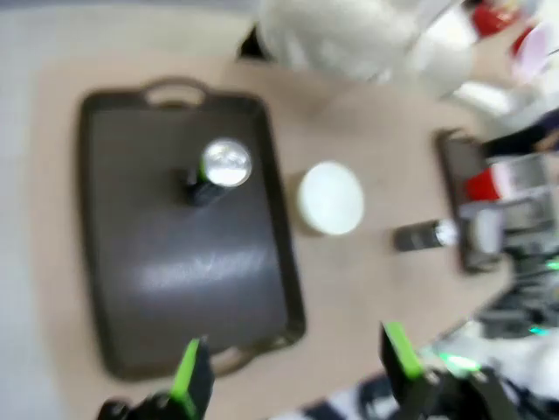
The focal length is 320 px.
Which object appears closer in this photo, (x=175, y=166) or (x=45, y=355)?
(x=45, y=355)

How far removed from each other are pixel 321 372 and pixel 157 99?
53.4cm

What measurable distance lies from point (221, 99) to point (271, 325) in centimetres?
37.6

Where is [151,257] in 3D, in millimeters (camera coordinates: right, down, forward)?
(-158, 53, 392)

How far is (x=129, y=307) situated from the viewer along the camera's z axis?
363 mm

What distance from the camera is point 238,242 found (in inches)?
18.60

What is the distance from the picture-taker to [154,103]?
43.3 centimetres

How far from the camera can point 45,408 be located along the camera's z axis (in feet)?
0.898

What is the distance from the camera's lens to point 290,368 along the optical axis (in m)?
0.490

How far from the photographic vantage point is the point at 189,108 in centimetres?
46.7

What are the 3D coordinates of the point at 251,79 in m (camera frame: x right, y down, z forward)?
(-0.037, -0.249, 0.537)

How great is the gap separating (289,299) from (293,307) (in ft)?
0.048

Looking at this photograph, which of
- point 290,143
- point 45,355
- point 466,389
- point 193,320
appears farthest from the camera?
point 290,143

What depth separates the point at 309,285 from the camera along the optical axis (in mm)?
527

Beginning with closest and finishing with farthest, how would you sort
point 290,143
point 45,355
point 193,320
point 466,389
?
point 466,389
point 45,355
point 193,320
point 290,143

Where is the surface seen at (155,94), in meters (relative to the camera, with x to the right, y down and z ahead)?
(-0.178, -0.185, 0.435)

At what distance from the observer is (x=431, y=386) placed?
0.273 feet

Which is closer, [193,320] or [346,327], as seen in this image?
[193,320]

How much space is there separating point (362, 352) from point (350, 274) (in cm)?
16.7

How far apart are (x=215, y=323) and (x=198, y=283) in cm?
6.3

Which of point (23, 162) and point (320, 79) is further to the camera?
point (320, 79)

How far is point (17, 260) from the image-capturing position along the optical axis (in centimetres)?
29.4

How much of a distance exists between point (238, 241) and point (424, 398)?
1.333ft
